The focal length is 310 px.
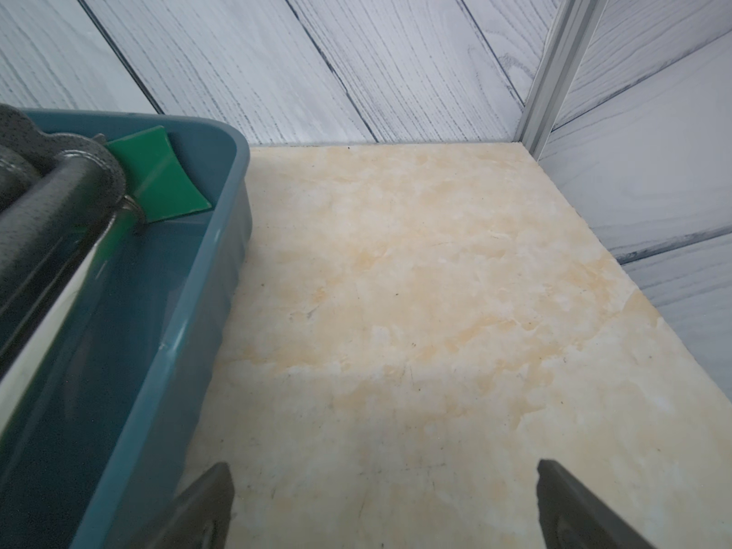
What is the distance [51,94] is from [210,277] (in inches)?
14.06

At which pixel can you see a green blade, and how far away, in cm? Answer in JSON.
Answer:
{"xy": [158, 181], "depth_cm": 24.5}

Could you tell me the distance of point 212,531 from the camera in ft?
0.267

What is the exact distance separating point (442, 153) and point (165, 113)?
1.016 ft

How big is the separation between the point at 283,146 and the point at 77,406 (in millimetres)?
273

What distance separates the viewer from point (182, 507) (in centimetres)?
7.3

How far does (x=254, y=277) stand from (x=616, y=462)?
0.249 meters

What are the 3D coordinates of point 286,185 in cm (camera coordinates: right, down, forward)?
(-7.5, -7.8, 30.5)

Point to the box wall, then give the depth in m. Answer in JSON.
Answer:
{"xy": [182, 333], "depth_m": 0.122}

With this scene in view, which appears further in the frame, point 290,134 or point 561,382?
point 290,134

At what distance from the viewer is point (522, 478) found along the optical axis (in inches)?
5.91

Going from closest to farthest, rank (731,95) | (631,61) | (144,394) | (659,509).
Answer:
(144,394) < (659,509) < (731,95) < (631,61)

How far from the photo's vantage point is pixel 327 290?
0.225 meters

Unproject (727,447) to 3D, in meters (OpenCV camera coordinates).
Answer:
(0.210, 0.093, 0.158)

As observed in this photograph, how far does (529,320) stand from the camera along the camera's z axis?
0.211m

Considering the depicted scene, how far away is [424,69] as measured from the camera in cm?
35.4

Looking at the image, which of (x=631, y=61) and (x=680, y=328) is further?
(x=631, y=61)

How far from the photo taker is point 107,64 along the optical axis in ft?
1.082

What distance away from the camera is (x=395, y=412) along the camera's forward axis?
0.172 metres
